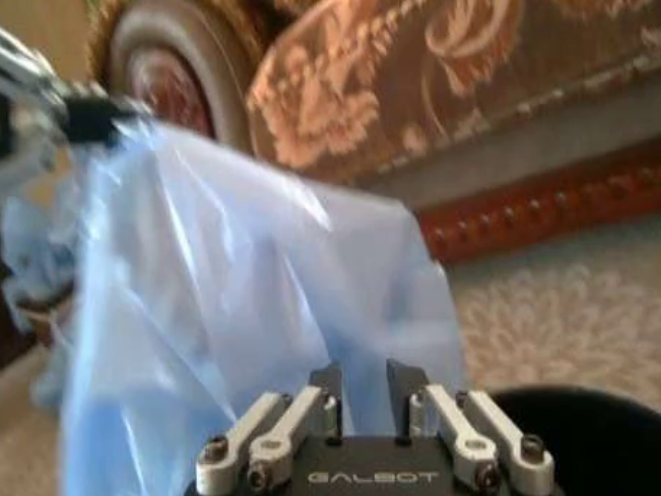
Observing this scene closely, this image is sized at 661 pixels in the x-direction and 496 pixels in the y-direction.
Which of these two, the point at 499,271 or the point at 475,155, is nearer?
the point at 475,155

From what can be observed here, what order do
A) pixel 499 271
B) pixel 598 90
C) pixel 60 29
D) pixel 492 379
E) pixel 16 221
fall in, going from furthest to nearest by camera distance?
1. pixel 60 29
2. pixel 16 221
3. pixel 499 271
4. pixel 492 379
5. pixel 598 90

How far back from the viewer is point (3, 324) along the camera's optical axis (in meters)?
1.802

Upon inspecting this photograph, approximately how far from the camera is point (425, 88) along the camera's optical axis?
67.1 cm

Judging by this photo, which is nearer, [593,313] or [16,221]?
[593,313]

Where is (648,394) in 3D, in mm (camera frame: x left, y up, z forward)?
(-395, -136, 581)

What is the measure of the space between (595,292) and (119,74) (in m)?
0.885

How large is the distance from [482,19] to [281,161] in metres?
0.348

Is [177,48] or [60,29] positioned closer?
[177,48]

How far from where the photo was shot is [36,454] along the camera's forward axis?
111.2cm

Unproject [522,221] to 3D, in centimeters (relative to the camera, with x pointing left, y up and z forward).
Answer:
(-31.4, 3.2, 76.3)

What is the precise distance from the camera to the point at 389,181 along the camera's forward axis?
31.58 inches

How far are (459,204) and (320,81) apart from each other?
281mm

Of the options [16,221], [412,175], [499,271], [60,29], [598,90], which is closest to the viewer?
[598,90]

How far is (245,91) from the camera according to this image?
85.2 cm

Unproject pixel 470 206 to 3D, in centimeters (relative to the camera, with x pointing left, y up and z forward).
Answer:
(-23.6, 5.3, 78.7)

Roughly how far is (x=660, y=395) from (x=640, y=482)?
1.184 ft

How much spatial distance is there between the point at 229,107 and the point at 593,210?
0.628m

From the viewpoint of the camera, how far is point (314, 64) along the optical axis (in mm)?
727

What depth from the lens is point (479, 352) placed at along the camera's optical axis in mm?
766

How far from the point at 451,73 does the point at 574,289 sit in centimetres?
34.8

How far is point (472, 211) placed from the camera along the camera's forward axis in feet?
2.581

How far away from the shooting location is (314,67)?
727 millimetres
